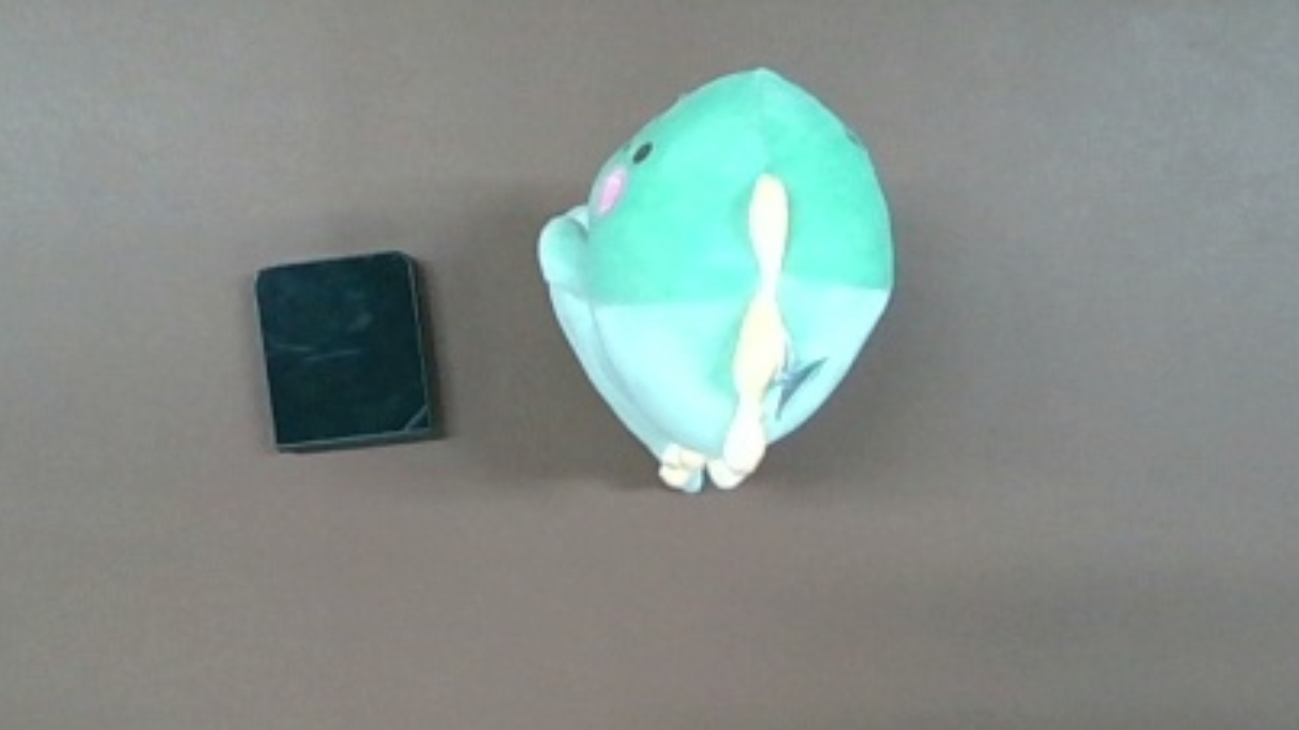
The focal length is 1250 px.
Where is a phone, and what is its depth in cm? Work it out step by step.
Location: (345, 348)
Endpoints: (336, 257), (358, 445)
Apparent size = √((358 − 336)² + (445 − 257)²) = 189 px
True size ≈ 8.5 cm
Depth = focal length × true size / apparent size = 1250 × 8.5 / 189 = 56.2 cm
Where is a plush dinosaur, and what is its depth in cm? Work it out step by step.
Location: (721, 274)
Endpoints: (609, 159), (834, 384)
Apparent size = √((834 − 609)² + (384 − 159)²) = 318 px
True size ≈ 10.7 cm
Depth = focal length × true size / apparent size = 1250 × 10.7 / 318 = 42.1 cm
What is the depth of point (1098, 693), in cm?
59.1
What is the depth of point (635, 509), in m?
0.581
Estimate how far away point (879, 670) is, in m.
0.591
